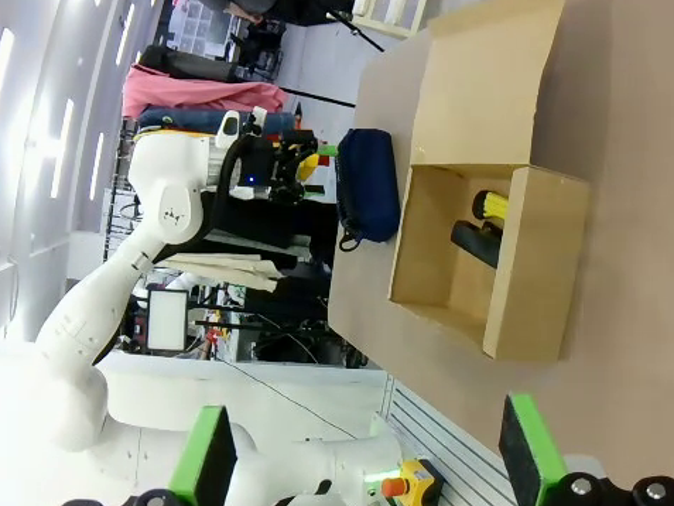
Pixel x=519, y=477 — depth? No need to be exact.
about 12 cm
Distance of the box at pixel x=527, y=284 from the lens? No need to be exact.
about 45 cm
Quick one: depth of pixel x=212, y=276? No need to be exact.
about 204 cm
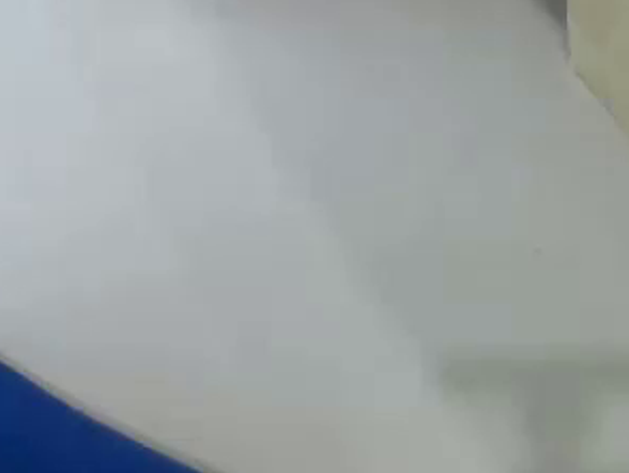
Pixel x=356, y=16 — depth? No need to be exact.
about 29 cm
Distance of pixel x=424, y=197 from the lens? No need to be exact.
about 26 cm
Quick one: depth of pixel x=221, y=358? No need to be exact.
about 27 cm
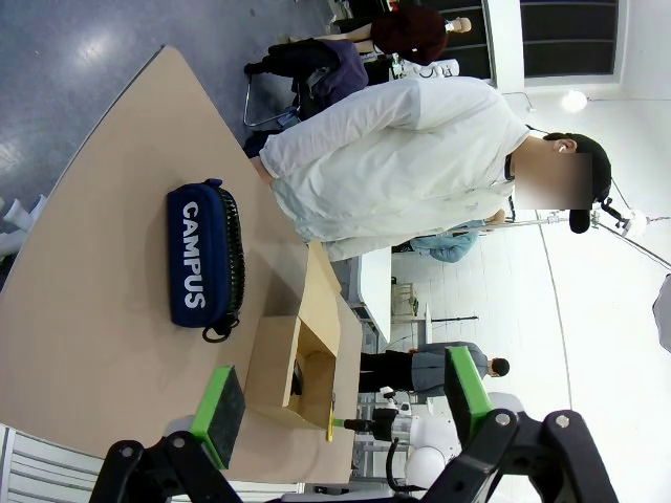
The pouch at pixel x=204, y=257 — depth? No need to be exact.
about 49 cm
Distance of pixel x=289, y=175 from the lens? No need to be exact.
about 96 cm
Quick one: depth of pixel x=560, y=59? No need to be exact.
about 417 cm
